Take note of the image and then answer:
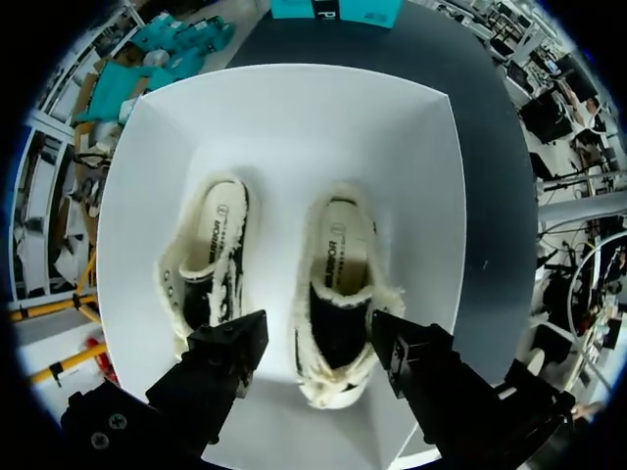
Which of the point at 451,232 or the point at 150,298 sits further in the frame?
the point at 150,298

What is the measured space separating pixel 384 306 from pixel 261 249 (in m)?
0.15

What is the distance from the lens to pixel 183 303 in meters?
0.16

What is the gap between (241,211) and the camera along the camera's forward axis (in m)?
0.20

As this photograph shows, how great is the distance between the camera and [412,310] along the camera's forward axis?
16.5cm

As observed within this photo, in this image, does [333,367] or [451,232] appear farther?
[333,367]

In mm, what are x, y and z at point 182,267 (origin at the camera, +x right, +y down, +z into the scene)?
(-131, 26, 167)

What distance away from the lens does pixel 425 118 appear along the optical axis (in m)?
0.14

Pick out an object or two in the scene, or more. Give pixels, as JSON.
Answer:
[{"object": "shoe", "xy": [338, 293]}]

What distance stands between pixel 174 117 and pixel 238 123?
3.30 inches

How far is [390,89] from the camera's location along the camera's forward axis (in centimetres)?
12.7

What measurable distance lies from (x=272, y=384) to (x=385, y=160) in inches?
13.58

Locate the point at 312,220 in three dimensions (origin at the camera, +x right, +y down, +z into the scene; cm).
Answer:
(-0.7, -2.0, 20.8)

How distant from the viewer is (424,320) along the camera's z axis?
142 millimetres

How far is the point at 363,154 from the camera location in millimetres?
250

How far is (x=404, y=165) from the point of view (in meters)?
0.21

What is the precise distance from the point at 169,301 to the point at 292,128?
0.722 ft

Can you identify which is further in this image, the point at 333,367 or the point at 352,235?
the point at 352,235
